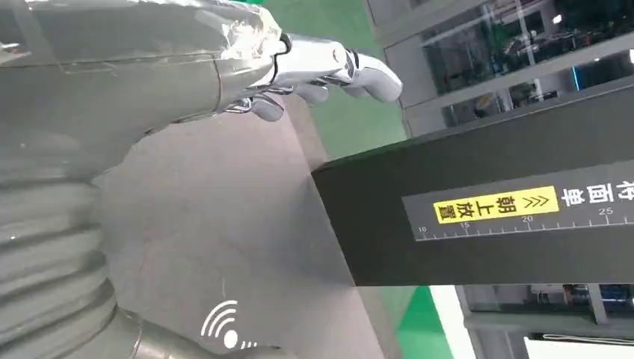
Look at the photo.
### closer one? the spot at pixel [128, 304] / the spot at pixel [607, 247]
spot at pixel [128, 304]

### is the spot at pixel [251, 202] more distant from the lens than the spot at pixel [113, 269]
Yes.

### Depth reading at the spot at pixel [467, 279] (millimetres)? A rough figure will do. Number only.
294

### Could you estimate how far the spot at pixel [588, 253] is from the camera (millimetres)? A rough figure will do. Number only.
236

